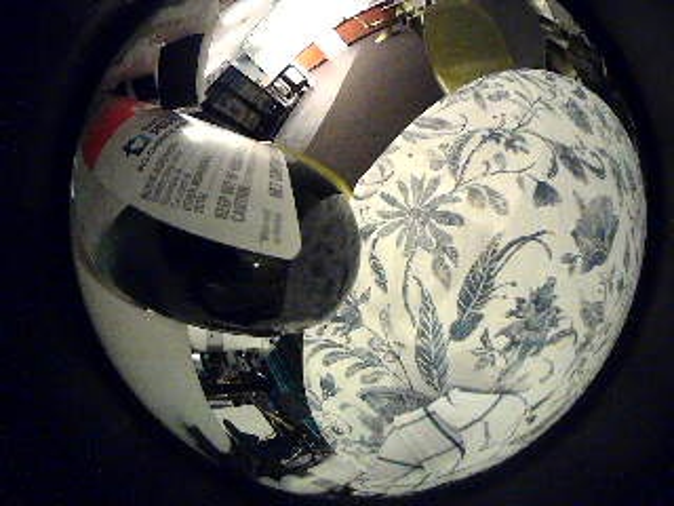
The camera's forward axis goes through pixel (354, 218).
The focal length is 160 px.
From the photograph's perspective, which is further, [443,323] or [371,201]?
[371,201]

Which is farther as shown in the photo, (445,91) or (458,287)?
(445,91)

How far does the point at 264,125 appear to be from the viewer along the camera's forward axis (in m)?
2.785

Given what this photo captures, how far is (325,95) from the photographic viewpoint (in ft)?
7.971

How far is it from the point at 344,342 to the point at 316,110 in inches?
115.18

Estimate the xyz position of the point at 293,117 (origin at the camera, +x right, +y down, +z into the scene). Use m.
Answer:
(-1.359, -1.980, 2.847)

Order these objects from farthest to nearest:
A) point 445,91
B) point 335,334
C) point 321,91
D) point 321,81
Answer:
1. point 321,81
2. point 321,91
3. point 445,91
4. point 335,334

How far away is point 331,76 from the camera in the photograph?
110.12 inches

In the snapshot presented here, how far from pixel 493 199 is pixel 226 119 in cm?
376.0

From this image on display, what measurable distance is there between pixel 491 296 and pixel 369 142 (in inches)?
87.26

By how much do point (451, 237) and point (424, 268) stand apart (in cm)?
4.3

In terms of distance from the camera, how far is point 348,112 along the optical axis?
217.7cm

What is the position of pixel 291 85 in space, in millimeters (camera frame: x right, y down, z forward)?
(-1607, -3021, 2939)

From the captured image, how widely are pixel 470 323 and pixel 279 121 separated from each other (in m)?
4.060

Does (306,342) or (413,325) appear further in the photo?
(306,342)

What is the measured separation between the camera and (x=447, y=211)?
15.8cm

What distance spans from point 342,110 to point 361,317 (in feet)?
8.593

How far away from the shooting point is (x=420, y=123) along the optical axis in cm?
21.3

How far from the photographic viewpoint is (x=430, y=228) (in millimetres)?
163

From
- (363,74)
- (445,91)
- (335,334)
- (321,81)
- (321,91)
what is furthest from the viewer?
(321,81)

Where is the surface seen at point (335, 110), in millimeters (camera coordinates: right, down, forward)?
(-347, -1525, 2121)

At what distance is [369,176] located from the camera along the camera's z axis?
229 millimetres

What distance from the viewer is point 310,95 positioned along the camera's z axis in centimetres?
290.1
